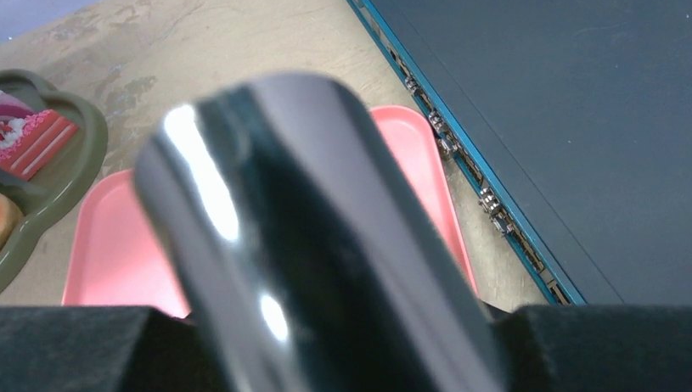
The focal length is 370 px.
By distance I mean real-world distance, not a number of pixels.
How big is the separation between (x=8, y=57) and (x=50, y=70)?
0.08 meters

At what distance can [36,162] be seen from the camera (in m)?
0.36

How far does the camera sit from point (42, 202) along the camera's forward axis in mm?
344

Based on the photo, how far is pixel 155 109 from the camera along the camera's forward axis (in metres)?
0.38

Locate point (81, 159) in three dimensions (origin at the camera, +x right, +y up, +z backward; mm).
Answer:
(-253, 35, -355)

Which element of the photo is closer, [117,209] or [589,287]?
[589,287]

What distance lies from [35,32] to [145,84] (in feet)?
0.74

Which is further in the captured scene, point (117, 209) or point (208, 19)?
point (208, 19)

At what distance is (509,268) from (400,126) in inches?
5.37

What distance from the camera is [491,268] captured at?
0.24m

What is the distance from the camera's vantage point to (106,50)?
43.5cm

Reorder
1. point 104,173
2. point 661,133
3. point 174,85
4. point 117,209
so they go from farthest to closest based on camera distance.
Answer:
point 174,85
point 104,173
point 117,209
point 661,133

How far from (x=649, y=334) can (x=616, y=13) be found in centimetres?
30.4

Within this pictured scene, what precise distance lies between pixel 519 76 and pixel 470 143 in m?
0.06

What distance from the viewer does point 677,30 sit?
0.786ft

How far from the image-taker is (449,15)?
0.29 metres

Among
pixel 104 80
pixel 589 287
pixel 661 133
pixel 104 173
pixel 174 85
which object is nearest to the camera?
pixel 589 287

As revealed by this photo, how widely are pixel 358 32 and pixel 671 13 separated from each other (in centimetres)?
23.9

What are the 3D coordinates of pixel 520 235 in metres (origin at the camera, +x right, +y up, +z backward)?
(0.107, -0.024, -0.224)

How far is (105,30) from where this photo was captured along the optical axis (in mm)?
452

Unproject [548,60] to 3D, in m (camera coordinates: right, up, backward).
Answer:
(0.140, 0.093, -0.251)

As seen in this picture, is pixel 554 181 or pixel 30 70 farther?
pixel 30 70

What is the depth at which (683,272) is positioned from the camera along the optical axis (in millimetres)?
182
